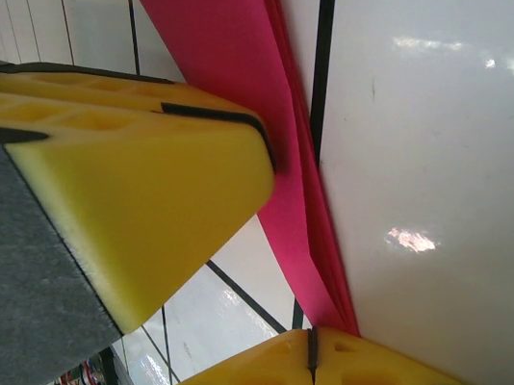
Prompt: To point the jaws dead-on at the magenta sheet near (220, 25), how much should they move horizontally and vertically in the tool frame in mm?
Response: left 22, up 72

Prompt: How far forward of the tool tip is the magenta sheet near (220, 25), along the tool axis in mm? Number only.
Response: 30

